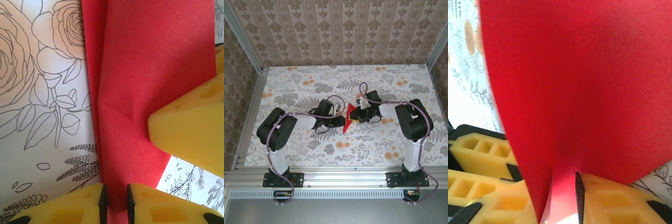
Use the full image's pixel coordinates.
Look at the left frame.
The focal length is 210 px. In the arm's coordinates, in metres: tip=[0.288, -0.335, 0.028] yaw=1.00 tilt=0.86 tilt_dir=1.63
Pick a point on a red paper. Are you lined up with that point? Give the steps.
Red paper: at (154, 67)
Where the gripper would land if lowered vertically: (111, 189)
Offset right in the image ≈ 0.010 m
Offset up in the image ≈ 0.055 m
Image right, in the arm's axes = (cos(yaw), sin(yaw)) = (cos(1.00), sin(1.00)) = (0.540, 0.841)
Image up, in the arm's axes = (-sin(yaw), cos(yaw)) = (-0.841, 0.540)
Move = offset right · image right + offset up · image up = 0.010 · (0.540, 0.841) + 0.055 · (-0.841, 0.540) = (-0.041, 0.038) m
Goal = tip + move = (0.288, -0.335) + (-0.041, 0.038) = (0.247, -0.297) m
Length of the move = √((-0.041)² + 0.038²) = 0.056 m
Lined up (within 0.02 m)? 0.056 ≥ 0.02, so no
